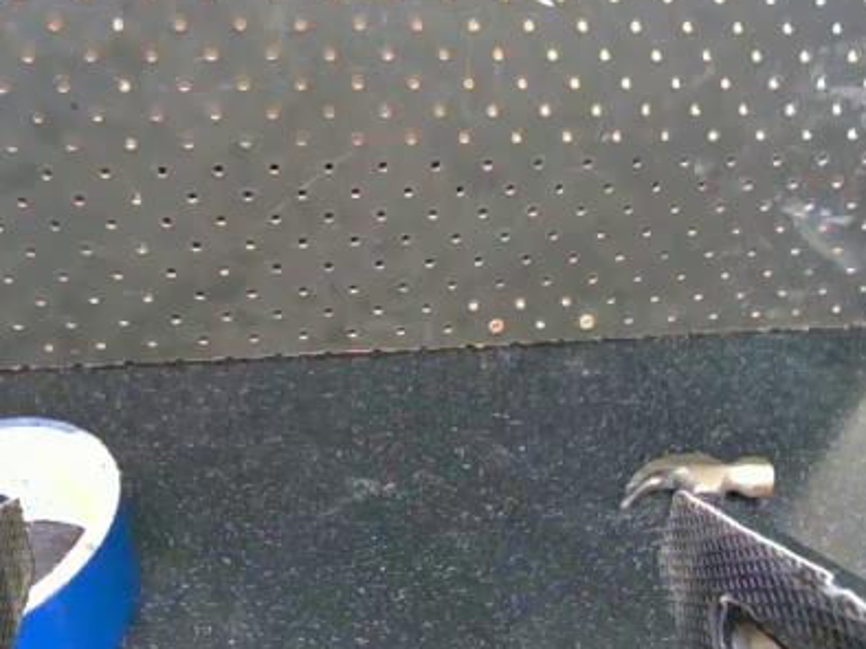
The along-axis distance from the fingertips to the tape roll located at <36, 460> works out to 5.1 in.
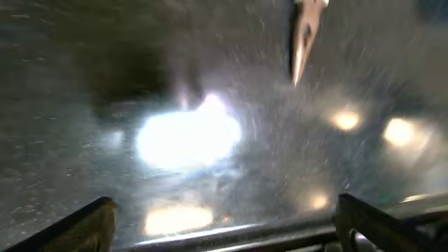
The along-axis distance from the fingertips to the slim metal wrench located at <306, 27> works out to 5.4 in.
